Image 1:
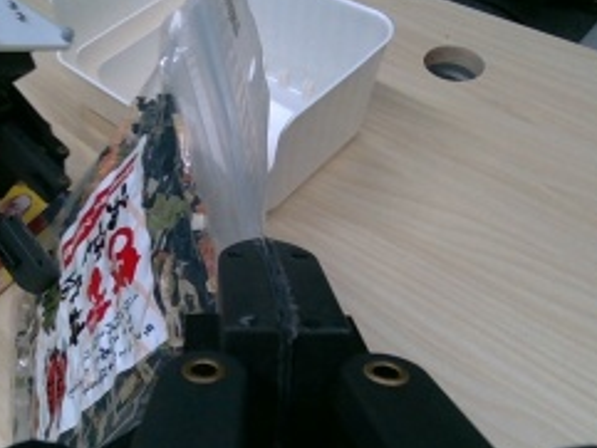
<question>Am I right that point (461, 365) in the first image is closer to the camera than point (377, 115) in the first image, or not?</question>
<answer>Yes.</answer>
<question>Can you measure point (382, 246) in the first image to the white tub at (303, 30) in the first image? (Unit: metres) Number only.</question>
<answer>0.178</answer>
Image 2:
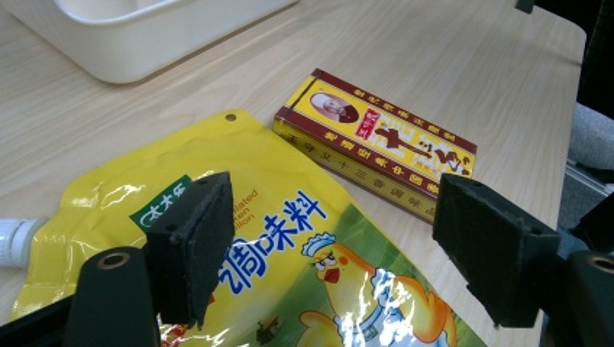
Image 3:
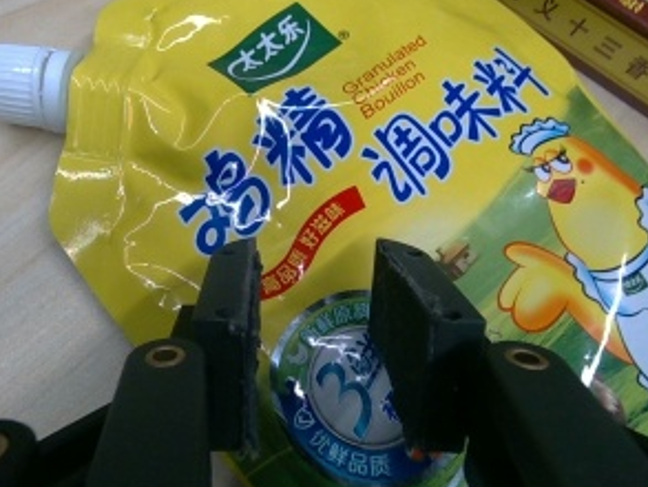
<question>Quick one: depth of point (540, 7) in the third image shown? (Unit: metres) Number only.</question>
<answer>0.168</answer>
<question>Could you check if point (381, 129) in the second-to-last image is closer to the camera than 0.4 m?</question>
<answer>Yes.</answer>
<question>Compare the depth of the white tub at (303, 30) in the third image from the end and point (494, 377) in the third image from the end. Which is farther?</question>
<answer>white tub at (303, 30) in the third image from the end</answer>
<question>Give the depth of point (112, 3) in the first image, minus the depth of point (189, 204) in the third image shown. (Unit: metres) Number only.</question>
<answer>0.318</answer>
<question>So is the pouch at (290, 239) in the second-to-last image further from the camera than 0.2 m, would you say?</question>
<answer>No.</answer>
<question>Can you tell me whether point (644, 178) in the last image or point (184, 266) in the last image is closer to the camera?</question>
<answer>point (184, 266) in the last image</answer>
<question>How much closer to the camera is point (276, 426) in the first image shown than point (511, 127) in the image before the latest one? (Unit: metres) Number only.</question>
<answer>0.185</answer>
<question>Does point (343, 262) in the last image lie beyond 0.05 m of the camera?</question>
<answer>Yes.</answer>
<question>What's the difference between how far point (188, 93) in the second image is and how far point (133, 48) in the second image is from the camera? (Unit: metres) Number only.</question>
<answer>0.030</answer>
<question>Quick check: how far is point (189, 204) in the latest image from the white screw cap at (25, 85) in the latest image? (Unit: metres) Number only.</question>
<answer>0.054</answer>
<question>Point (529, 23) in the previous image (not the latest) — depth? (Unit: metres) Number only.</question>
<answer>0.390</answer>
